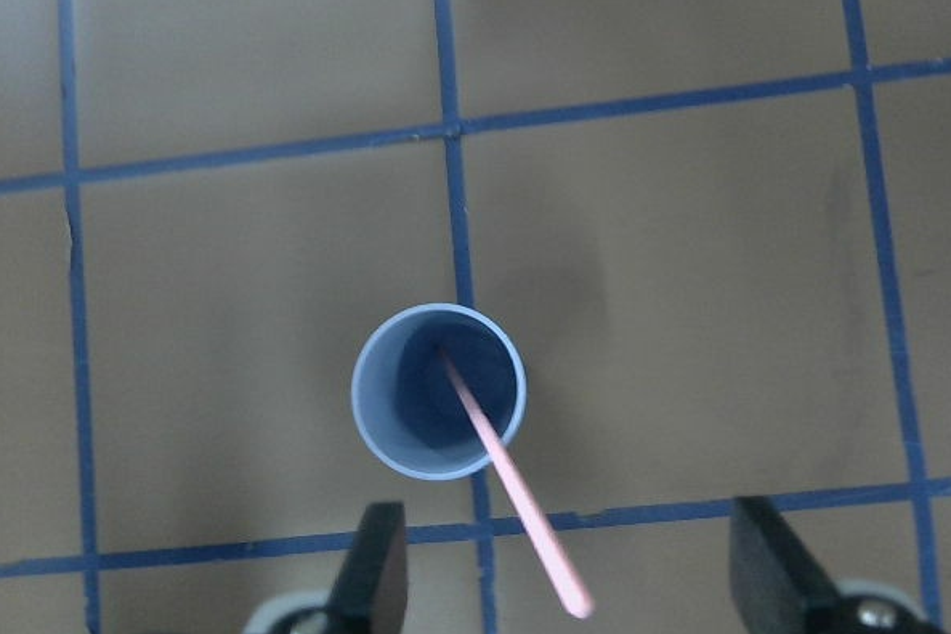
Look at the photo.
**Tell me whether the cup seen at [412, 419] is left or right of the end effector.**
Aligning the TCP with the cup seen at [412, 419] requires a shift to the left.

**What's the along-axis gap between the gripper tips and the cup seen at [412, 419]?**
Ignoring sideways offset, the cup seen at [412, 419] is ahead of the fingertips along the gripper's pointing direction by 23.6 centimetres.

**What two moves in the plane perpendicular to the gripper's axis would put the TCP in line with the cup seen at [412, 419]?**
In the end effector's frame, pointing the fingers straight at the cup seen at [412, 419] calls for a shift of 6.5 centimetres to the left and 5.3 centimetres down.

